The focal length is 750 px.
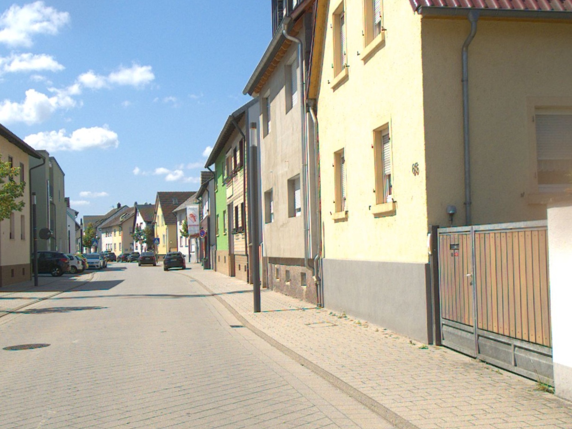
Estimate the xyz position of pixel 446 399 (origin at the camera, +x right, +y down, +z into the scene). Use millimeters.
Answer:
(1566, 1714, 7366)

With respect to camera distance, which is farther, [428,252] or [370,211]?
[370,211]

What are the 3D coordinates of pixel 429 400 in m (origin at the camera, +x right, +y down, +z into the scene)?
(1.42, 1.76, 7.46)

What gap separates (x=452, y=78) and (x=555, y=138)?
205 cm

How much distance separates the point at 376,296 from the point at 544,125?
4158 millimetres

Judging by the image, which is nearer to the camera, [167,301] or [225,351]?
[225,351]

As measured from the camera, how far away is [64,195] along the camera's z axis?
255ft

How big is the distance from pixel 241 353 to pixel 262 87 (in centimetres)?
1631

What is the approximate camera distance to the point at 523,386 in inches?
309

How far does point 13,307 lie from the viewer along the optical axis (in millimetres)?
22373

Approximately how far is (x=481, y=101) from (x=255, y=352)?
199 inches

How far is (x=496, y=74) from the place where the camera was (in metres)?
11.8

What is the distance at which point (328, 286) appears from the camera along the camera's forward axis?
17957 mm

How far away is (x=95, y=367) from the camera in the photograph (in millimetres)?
9912

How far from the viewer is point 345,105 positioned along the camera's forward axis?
16.3m

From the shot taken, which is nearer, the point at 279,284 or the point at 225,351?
the point at 225,351

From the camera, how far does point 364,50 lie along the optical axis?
1469cm

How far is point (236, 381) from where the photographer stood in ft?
28.1

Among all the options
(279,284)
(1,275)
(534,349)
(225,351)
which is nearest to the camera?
(534,349)

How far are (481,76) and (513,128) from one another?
925 mm

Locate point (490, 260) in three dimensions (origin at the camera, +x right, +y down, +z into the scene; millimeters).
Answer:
(2542, 554, 9469)

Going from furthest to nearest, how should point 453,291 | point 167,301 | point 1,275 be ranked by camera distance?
point 1,275 → point 167,301 → point 453,291

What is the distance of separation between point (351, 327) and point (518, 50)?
17.7ft
